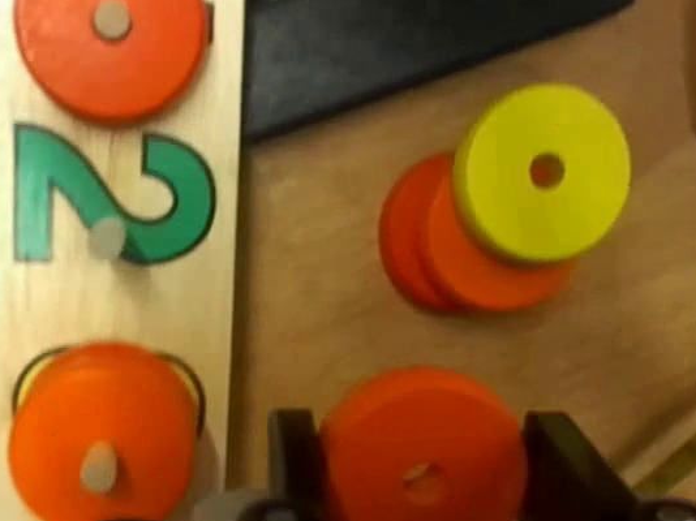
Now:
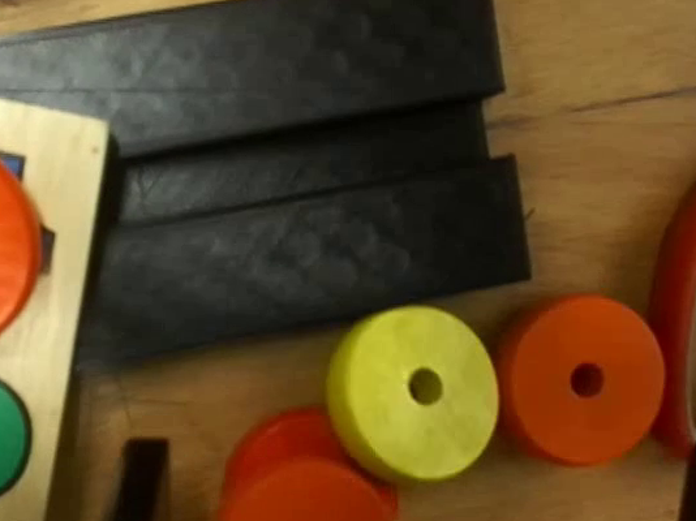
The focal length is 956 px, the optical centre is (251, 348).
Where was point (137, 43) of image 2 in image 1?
out of view
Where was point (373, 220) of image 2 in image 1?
out of view
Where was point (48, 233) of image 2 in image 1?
[208, 5]
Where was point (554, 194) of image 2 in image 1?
out of view
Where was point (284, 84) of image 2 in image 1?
out of view
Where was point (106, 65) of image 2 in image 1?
out of view
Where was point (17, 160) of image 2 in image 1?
out of view
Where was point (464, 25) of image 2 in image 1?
out of view
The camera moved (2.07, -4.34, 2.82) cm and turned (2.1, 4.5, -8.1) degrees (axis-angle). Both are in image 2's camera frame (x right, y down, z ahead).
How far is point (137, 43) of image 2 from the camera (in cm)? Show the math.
Match in image 1: out of view, so can't triangulate
Depth by eye ~ 17.5 cm
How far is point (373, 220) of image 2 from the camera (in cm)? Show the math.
Match in image 1: out of view, so can't triangulate
Depth by eye ~ 18.8 cm
